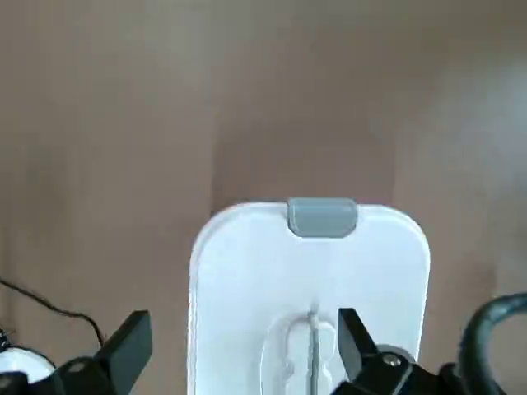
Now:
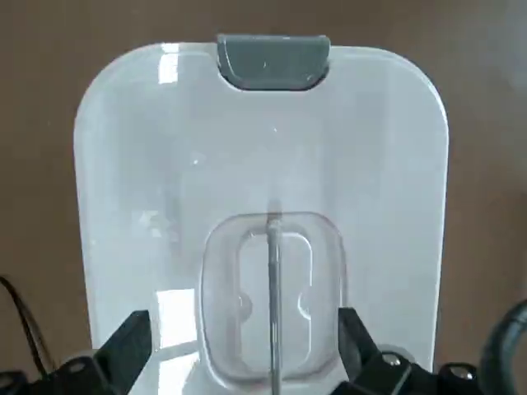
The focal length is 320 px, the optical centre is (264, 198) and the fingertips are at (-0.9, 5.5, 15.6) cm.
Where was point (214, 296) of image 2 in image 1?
[269, 363]
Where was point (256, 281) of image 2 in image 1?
[298, 352]
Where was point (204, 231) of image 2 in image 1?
[269, 322]
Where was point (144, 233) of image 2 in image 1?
[231, 324]
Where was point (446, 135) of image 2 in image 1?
[427, 265]
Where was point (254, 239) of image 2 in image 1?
[299, 326]
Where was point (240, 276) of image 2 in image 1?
[288, 349]
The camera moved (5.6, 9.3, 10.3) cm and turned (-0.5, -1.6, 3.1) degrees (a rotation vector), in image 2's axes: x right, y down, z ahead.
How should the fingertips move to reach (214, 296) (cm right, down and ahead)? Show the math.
In image 1: (269, 363)
Lens distortion: small
With the camera's turn undone = (269, 363) rotated by (0.5, 1.6, -3.1) degrees = (287, 359)
Disparity in x = 287 - 214 = 73 px
Pixels from centre = 287 - 264 = 23 px
Depth = (focal length * move right - pixels from centre * move ahead) / disparity = (320 * 5.6 - 23 * 10.3) / 73 = (1792 - 236.9) / 73 = 1555.1 / 73 = 21.3 cm
Right of the camera = (x - centre x) * depth / focal length = (214 - 264) * 21.3 / 320 = -3.3 cm
Down from the camera = (y - centre y) * depth / focal length = (296 - 198) * 21.3 / 320 = 6.5 cm
Offset = (right, down, depth) - fingertips = (-3.3, 6.5, 21.3) - (-0.9, 5.5, 15.6) = (-2.4, 1.0, 5.7) cm
Would closing now pinch that exact spot? no
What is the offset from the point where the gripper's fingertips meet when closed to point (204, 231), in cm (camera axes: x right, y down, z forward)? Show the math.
In image 1: (269, 322)
Lens distortion: small
With the camera's turn undone = (269, 322) rotated by (0.5, 1.6, -3.1) degrees = (285, 318)
Disparity in y = 318 - 231 = 87 px
Pixels from centre = 318 - 198 = 120 px
Depth = (focal length * move down - pixels from centre * move ahead) / disparity = (320 * 9.3 - 120 * 10.3) / 87 = (2976 - 1236) / 87 = 1740 / 87 = 20.0 cm
Right of the camera = (x - centre x) * depth / focal length = (204 - 264) * 20.0 / 320 = -3.8 cm
Down from the camera = (y - centre y) * depth / focal length = (231 - 198) * 20.0 / 320 = 2.1 cm
Offset = (right, down, depth) - fingertips = (-3.8, 2.1, 20.0) - (-0.9, 5.5, 15.6) = (-2.9, -3.4, 4.4) cm
Would closing now pinch that exact spot? no
